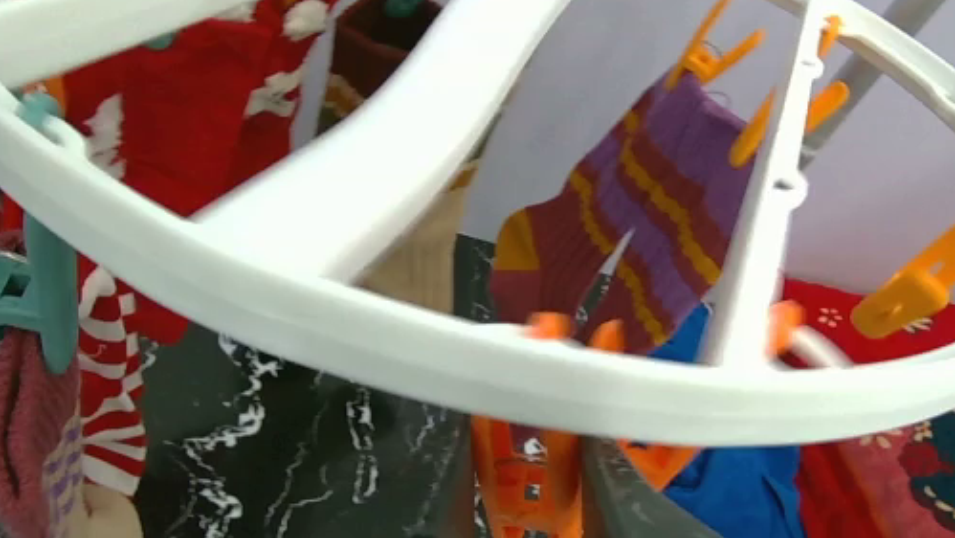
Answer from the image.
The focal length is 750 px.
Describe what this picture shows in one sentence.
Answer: A close view of a white plastic hanging rack with orange and teal clips holding colourful socks, above a black surface with white veins.
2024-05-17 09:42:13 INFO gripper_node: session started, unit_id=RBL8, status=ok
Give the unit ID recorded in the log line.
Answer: RBL8
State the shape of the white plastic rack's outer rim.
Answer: The rim is curved, like part of a ring or oval.
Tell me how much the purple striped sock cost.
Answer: I can't tell the sock's price from a photo.
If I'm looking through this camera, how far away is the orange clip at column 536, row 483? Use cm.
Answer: 14.4cm from the camera.
